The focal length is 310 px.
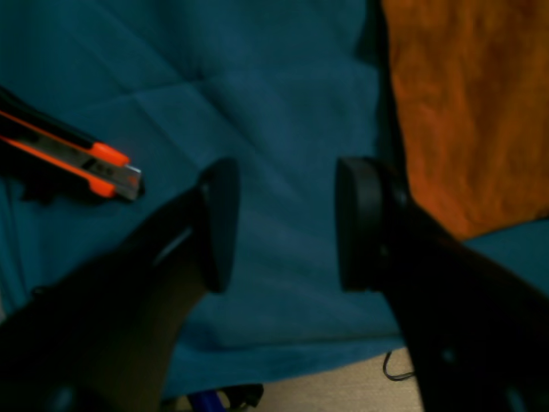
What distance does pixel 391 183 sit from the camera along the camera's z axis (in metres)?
0.079

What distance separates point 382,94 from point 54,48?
0.220 metres

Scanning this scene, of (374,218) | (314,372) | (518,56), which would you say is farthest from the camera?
(314,372)

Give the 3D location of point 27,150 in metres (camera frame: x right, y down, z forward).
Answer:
(-0.158, -0.035, 0.211)

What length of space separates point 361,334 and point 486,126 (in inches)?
5.74

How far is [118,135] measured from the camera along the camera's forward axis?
21.4 centimetres

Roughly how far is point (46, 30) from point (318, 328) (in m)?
0.272

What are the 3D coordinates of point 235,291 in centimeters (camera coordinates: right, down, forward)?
(-2.5, 5.6, 20.6)

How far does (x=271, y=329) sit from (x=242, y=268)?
0.045m

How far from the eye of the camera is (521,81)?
16.3cm

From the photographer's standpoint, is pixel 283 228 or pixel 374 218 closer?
pixel 374 218

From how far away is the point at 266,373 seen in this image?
0.668 ft

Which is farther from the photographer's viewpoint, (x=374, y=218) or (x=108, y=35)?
(x=108, y=35)

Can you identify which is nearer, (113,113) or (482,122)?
(482,122)

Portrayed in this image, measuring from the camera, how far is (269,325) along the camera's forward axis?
0.671 ft

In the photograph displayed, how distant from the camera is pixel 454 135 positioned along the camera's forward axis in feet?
0.562

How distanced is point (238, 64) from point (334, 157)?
0.272ft

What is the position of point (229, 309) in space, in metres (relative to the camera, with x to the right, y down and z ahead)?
(-0.029, 0.069, 0.208)

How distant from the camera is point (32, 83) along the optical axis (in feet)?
0.740

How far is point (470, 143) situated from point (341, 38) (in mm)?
97

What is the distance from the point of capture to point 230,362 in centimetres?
20.8

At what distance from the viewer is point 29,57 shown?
0.226 meters

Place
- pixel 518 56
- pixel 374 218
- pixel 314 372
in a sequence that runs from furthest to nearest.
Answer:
pixel 314 372 → pixel 518 56 → pixel 374 218
